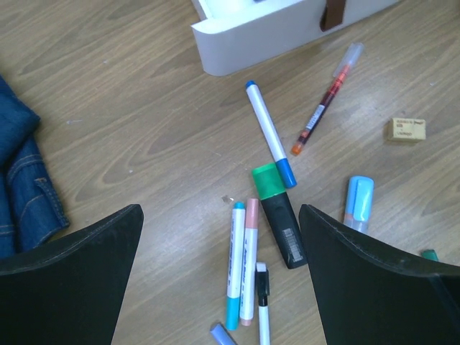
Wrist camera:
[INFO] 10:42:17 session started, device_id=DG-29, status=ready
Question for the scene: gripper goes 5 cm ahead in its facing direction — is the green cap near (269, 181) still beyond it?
Yep
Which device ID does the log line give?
DG-29
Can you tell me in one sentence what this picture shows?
Two dark gripper fingers reach over a wood-patterned surface scattered with pens and markers, with part of a white container at the top and dark blue fabric on the left.
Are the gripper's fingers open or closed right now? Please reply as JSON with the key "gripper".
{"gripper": "open"}
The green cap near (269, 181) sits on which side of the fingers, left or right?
For the green cap near (269, 181), it's right.
